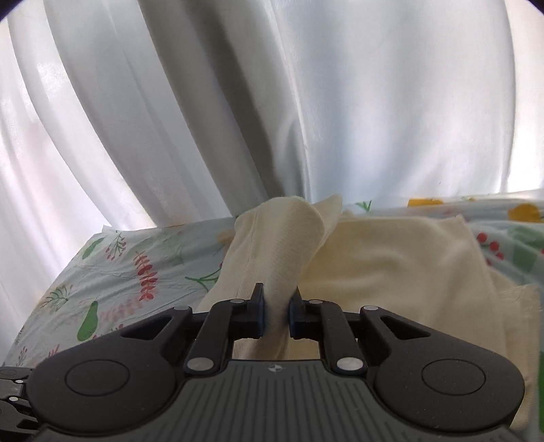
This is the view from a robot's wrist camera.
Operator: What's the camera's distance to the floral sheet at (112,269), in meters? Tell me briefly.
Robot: Relative to the camera, the floral sheet at (112,269) sits at a depth of 0.418 m.
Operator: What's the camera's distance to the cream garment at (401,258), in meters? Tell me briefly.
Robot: Relative to the camera, the cream garment at (401,258) sits at a depth of 0.245 m.
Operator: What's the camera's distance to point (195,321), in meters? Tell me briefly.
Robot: Relative to the camera, point (195,321) sits at a depth of 0.083 m.
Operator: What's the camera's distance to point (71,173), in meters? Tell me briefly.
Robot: Relative to the camera, point (71,173) sits at a depth of 0.469 m.
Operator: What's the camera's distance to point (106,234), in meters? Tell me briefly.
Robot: Relative to the camera, point (106,234) sits at a depth of 0.564 m.
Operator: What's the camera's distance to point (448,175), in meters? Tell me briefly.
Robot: Relative to the camera, point (448,175) sits at a depth of 0.310 m.
